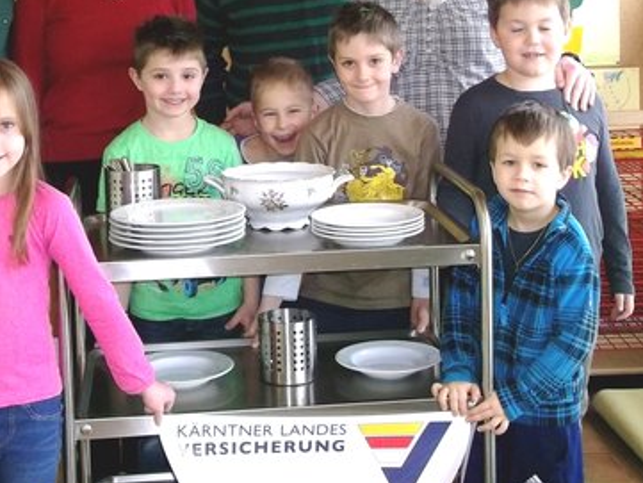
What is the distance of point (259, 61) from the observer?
3.33m

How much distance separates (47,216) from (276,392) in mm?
613

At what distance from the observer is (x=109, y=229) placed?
2554mm

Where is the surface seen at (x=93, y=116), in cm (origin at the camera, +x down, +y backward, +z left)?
(-29, -301, 52)

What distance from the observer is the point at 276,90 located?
9.61ft

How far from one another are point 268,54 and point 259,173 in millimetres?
730

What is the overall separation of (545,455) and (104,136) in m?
1.21

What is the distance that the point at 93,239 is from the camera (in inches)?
101

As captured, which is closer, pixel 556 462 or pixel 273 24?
pixel 556 462

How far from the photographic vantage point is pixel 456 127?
9.17ft

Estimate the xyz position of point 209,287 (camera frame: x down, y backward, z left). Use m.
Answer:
(0.10, -2.91, 0.25)

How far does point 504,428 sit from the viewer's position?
101 inches

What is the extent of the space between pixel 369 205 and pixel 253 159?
1.45ft

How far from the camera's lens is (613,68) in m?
4.58

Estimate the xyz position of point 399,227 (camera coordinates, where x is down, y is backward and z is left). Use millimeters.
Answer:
(-27, -2488, -145)

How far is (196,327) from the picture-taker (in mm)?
2919

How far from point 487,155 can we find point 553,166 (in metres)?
0.27

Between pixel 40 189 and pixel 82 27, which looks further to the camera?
pixel 82 27

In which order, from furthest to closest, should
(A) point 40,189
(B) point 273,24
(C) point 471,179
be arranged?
(B) point 273,24, (C) point 471,179, (A) point 40,189

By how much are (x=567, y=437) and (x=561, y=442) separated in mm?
15

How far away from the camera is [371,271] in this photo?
298 cm

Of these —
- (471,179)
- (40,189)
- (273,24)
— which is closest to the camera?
(40,189)
